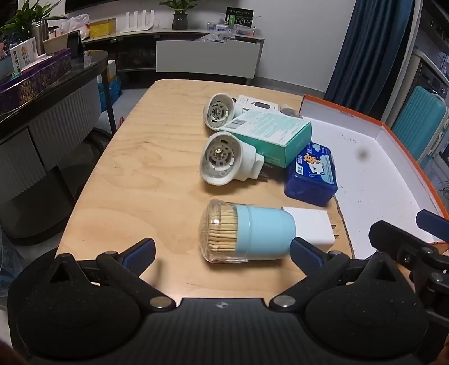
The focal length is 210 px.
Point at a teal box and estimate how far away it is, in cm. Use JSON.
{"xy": [278, 137], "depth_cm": 21.3}
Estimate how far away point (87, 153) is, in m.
0.780
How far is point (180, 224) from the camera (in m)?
0.189
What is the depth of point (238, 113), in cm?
28.0
